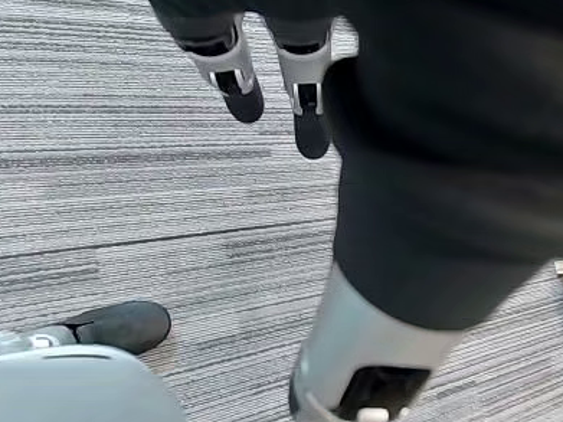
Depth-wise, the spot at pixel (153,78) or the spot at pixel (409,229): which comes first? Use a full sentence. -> Looking at the spot at pixel (153,78) and the spot at pixel (409,229), what sits nearer the lens is the spot at pixel (409,229).
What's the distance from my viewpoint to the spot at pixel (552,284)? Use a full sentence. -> The camera sees the spot at pixel (552,284) at a depth of 712 millimetres.
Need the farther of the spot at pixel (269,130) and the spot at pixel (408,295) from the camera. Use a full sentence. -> In terms of distance to the camera, between the spot at pixel (269,130) and the spot at pixel (408,295) the larger belongs to the spot at pixel (269,130).
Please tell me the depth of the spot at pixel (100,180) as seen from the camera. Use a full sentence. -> The spot at pixel (100,180) appears at a camera distance of 593 millimetres.
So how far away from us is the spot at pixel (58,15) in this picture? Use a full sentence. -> The distance from the camera to the spot at pixel (58,15) is 618 millimetres.
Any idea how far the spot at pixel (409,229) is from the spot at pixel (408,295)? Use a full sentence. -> The direct distance between the spot at pixel (409,229) and the spot at pixel (408,295) works out to 14 millimetres.
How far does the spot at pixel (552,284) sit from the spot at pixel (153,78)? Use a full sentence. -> As the crow flies, the spot at pixel (153,78) to the spot at pixel (552,284) is 703 millimetres.
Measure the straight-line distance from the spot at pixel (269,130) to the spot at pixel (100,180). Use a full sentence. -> The estimated distance from the spot at pixel (100,180) to the spot at pixel (269,130) is 226 millimetres.
